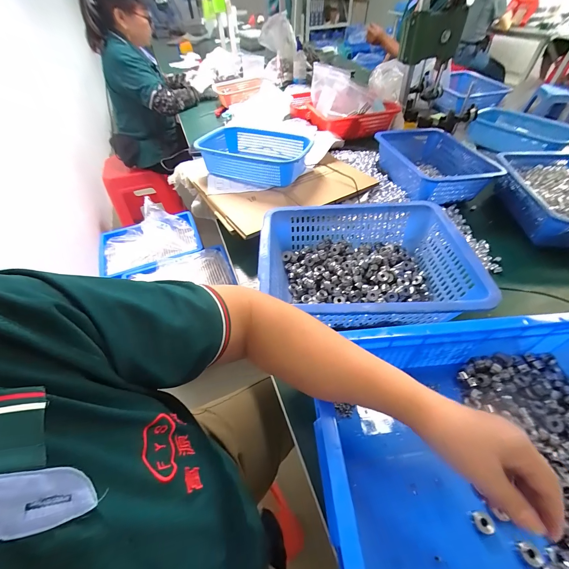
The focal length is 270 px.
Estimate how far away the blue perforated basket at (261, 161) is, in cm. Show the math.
Edges: (194, 146), (305, 163)
Actual size ~ 31.0 cm
Size in pixels = sqrt((305 - 194)**2 + (163 - 146)**2) = 112 px
Distance = focal length * actual size / size in pixels = 270 * 31.0 / 112 = 74.7 cm
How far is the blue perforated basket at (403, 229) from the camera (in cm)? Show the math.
Edges: (258, 286), (493, 278)
Actual size ~ 43.5 cm
Size in pixels = sqrt((493 - 258)**2 + (286 - 278)**2) = 235 px
Distance = focal length * actual size / size in pixels = 270 * 43.5 / 235 = 50.0 cm
